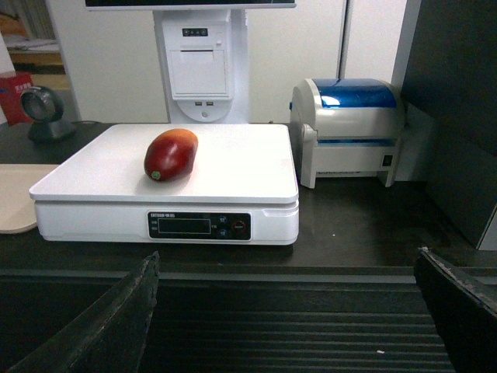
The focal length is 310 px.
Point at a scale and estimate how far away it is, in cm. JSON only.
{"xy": [172, 209], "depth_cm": 39.6}
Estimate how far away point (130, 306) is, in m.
0.083
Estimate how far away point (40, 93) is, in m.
0.762
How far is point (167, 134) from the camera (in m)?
0.425
